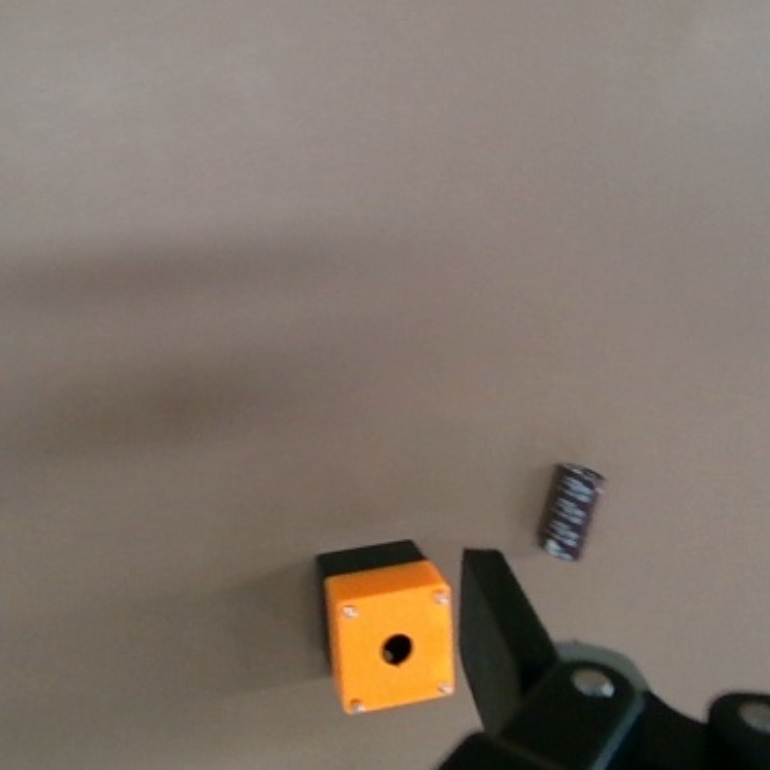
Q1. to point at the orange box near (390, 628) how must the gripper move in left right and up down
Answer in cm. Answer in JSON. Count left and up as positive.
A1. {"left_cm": -7.8, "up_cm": -19.6}

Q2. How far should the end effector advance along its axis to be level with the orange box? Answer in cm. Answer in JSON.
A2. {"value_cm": 31.0}

